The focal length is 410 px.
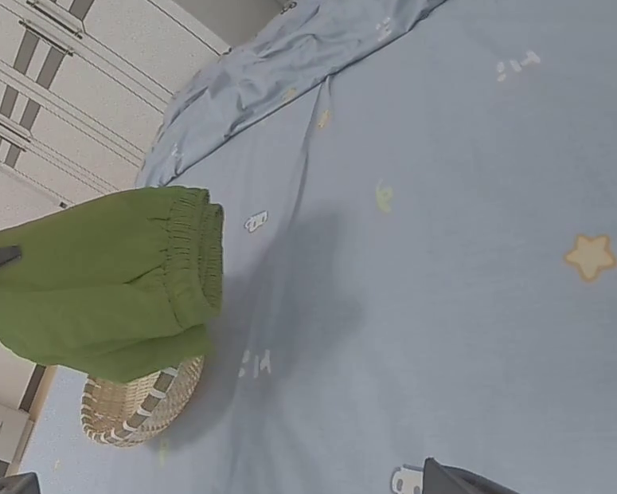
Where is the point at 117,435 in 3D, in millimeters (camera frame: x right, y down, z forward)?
(-226, 230, 432)

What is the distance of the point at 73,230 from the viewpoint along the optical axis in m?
0.353

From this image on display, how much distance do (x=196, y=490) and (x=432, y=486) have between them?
0.410m

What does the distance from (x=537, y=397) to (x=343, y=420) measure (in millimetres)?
158

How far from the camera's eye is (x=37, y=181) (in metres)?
2.053

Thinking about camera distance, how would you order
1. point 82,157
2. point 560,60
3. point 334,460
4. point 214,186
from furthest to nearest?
point 82,157 → point 214,186 → point 560,60 → point 334,460

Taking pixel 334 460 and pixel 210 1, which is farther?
pixel 210 1

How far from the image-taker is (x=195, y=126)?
3.188 ft

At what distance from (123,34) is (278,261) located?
122.0cm

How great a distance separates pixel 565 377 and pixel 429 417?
10.0cm

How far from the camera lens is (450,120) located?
444 millimetres

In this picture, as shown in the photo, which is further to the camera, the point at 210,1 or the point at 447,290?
the point at 210,1

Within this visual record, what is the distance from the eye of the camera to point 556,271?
28.5 cm

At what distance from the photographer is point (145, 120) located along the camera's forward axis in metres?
1.623

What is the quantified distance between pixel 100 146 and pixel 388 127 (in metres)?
1.689

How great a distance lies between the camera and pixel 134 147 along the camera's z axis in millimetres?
1765

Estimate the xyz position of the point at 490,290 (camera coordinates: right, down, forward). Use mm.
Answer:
(142, 32, 315)

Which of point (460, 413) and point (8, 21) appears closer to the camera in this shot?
point (460, 413)

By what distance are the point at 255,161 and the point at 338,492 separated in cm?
58.4

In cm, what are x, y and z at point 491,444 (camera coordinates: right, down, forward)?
(12.6, 12.6, 25.2)

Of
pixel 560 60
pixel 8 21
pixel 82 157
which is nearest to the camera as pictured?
pixel 560 60

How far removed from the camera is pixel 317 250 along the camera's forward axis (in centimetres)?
48.8

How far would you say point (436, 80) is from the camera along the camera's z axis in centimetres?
49.7
